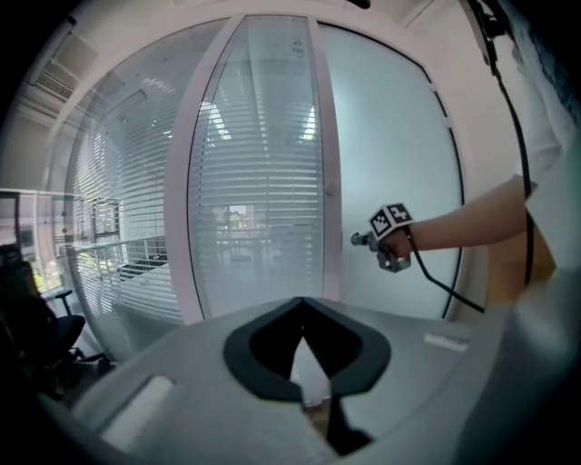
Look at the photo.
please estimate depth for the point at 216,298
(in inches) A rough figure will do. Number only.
14
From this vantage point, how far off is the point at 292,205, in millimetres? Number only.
352
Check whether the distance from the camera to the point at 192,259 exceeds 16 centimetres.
Yep
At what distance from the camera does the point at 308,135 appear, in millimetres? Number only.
337
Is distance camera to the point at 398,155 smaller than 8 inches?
Nope
